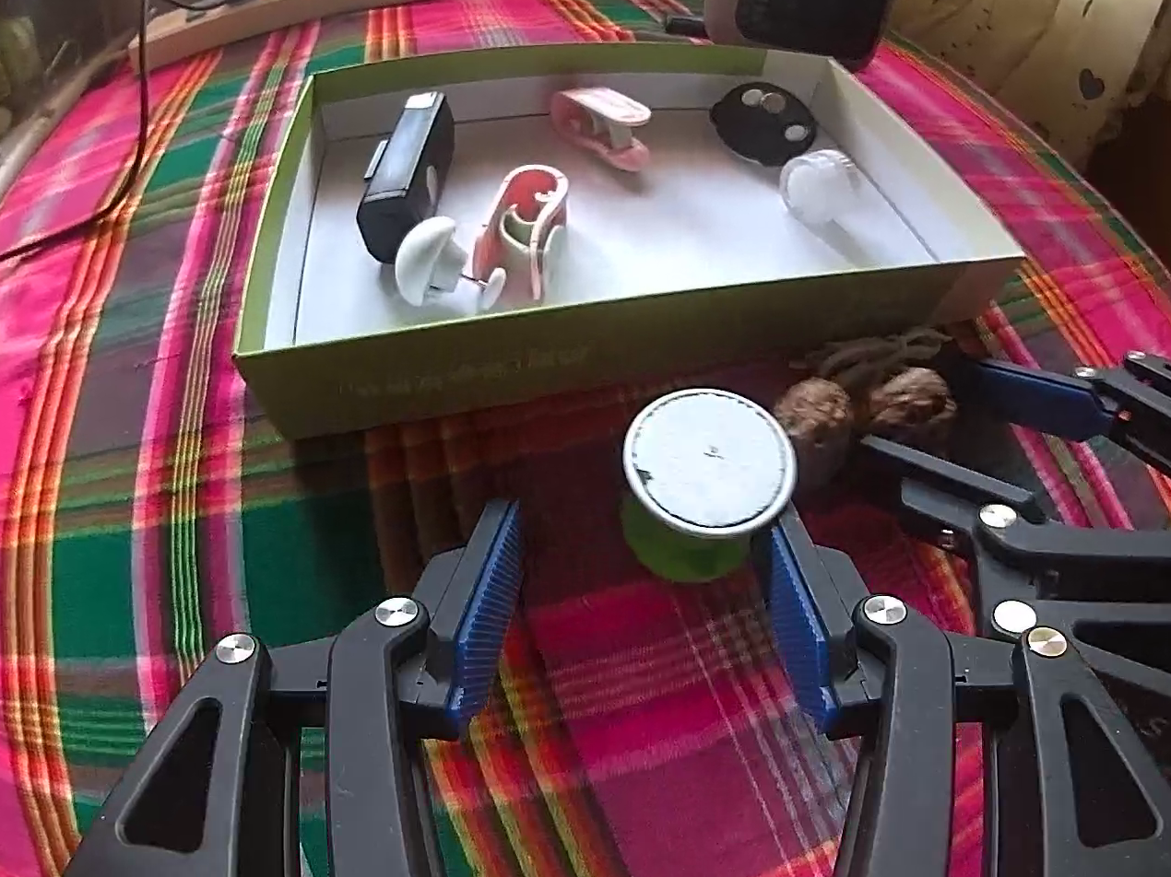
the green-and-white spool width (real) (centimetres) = 3.2
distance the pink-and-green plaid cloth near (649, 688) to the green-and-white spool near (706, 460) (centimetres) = 5.2
